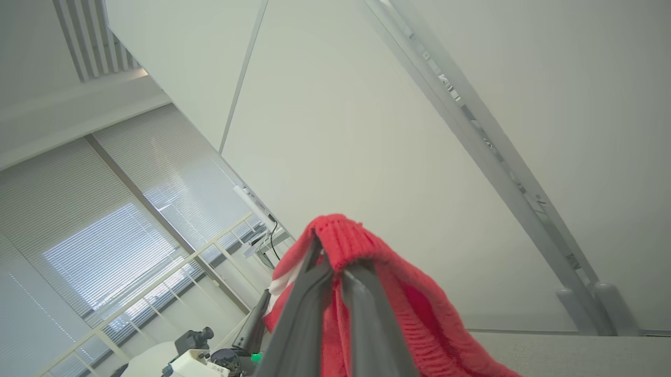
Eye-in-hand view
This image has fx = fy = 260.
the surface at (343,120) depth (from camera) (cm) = 74
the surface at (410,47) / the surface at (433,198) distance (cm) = 37
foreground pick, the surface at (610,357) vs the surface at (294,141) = surface at (610,357)
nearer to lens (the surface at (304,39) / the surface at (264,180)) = surface at (304,39)
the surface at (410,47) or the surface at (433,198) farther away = surface at (433,198)
